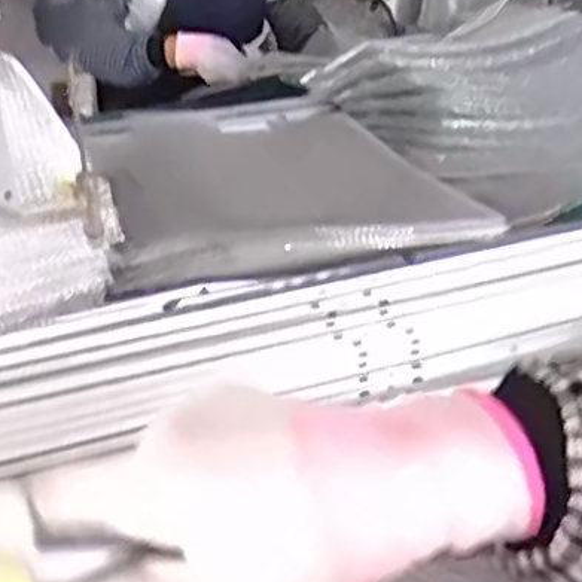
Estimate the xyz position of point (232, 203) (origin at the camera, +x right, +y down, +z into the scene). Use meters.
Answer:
(-0.061, -0.092, 0.932)

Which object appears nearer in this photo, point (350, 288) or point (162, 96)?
point (350, 288)

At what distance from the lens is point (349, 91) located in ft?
3.81

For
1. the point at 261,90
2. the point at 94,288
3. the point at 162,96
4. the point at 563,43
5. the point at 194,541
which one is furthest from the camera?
the point at 162,96

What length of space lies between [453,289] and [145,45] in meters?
0.88

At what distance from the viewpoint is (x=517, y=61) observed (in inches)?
43.11

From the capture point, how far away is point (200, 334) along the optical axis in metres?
0.74

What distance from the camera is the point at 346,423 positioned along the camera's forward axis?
301 millimetres

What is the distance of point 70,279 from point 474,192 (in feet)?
2.11

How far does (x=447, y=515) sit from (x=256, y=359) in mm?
454

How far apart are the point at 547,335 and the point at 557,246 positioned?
0.09 metres

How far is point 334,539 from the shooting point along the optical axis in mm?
277

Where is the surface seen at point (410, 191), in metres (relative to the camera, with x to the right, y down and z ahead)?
(0.115, -0.097, 0.881)

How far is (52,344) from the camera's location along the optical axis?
0.70m

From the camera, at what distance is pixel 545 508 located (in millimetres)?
298

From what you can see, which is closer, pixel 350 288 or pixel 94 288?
pixel 94 288

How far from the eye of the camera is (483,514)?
0.966ft

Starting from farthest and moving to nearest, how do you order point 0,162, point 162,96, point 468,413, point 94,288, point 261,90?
point 162,96 > point 261,90 > point 94,288 > point 0,162 > point 468,413

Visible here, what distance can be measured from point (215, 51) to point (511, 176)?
1.834 ft

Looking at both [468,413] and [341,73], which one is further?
[341,73]

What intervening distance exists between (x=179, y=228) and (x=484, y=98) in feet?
1.50

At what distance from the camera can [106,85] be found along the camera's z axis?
1590 millimetres

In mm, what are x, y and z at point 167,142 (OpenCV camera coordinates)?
(-133, -160, 948)
